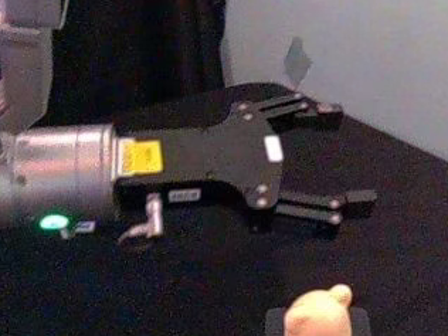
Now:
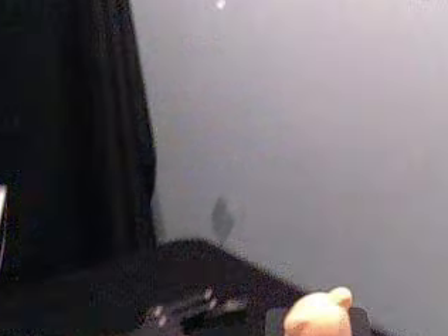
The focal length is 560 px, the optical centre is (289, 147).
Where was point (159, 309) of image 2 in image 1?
[244, 105]
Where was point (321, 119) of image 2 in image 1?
out of view
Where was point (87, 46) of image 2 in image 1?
out of view
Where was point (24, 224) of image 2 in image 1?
[91, 60]
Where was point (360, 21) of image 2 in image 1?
out of view
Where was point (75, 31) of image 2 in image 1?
out of view
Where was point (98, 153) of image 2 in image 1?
out of view
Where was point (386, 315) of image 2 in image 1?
out of view
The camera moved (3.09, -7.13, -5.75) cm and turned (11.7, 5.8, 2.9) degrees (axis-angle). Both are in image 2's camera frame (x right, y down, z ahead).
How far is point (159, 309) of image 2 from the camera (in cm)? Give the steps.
Match in image 1: (244, 105)
Lens distortion: small
With the camera's turn undone = (244, 105) rotated by (-11.7, -5.8, -2.9) degrees = (186, 224)
Shift in y = 224 - 309 = -85 px
Pixels from centre = 224 - 147 = 77 px
Depth = (focal length * move down - pixels from centre * move ahead) / shift = (560 * (-7.13) - 77 * (-5.75)) / (-85) = (-3992.8 - (-442.75)) / (-85) = -3550.05 / (-85) = 41.8 cm
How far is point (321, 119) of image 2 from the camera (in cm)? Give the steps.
Match in image 1: out of view, so can't triangulate
Depth ≈ 64.5 cm
